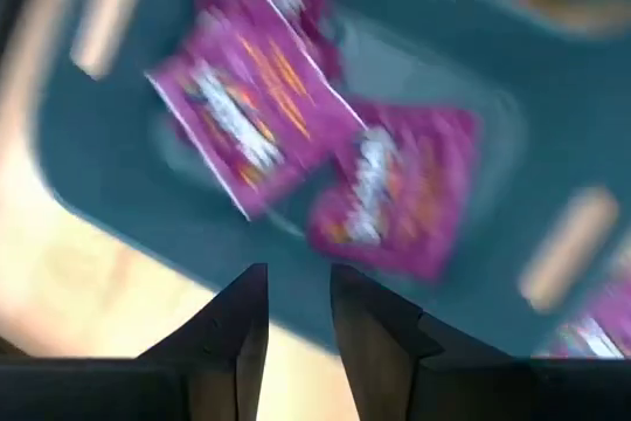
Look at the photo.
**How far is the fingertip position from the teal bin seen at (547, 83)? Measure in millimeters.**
138 millimetres

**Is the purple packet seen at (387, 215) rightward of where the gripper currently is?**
Yes

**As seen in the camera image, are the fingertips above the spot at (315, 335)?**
Yes

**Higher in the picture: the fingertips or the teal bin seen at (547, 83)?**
The teal bin seen at (547, 83)

